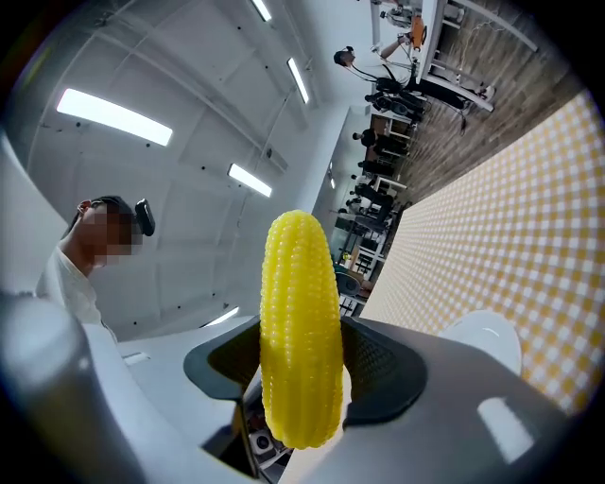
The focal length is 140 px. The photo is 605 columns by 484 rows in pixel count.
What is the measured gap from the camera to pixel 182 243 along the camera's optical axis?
230.7 centimetres

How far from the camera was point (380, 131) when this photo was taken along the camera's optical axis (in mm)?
3556

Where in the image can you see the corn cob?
(300, 322)

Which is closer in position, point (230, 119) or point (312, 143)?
point (230, 119)

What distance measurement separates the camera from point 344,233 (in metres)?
6.061

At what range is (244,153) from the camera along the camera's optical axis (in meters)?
2.687

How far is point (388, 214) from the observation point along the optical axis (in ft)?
8.111

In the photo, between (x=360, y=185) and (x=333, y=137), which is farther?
(x=333, y=137)

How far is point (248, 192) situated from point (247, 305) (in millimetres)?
3858

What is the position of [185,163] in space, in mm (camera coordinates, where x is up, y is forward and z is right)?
(1353, 1765, -1930)

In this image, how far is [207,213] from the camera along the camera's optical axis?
2.590m

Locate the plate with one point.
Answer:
(485, 337)

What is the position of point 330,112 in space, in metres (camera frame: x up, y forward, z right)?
(4.019, 3.375, 0.841)

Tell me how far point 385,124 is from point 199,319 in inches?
304.22

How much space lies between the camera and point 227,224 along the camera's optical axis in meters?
3.172

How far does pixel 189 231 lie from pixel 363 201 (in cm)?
379.3

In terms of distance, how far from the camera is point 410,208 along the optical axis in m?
0.558

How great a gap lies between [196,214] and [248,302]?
11.146 ft

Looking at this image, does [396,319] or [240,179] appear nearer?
[396,319]
